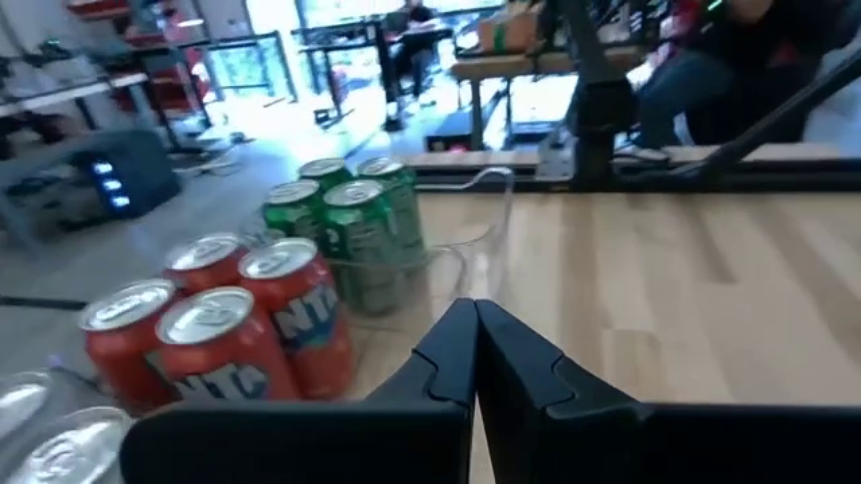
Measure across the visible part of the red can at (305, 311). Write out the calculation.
Real size ≈ 13.3 cm
Edge pixels: (269, 246), (347, 387)
Size in pixels = √((347 - 269)² + (387 - 246)²) = 161 px
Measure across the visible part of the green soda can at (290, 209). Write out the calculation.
Real size ≈ 5.5 cm
Edge pixels: (263, 208), (322, 211)
Size in pixels = √((322 - 263)² + (211 - 208)²) = 59 px
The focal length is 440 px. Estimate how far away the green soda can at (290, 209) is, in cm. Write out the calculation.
Distance = focal length × real size / size in pixels = 440 × 5.5 / 59 = 41.0 cm
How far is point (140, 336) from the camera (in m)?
0.27
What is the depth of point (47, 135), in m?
3.19
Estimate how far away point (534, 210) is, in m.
0.61
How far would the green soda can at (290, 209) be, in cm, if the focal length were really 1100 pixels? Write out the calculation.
Distance = focal length × real size / size in pixels = 1100 × 5.5 / 59 = 102.5 cm
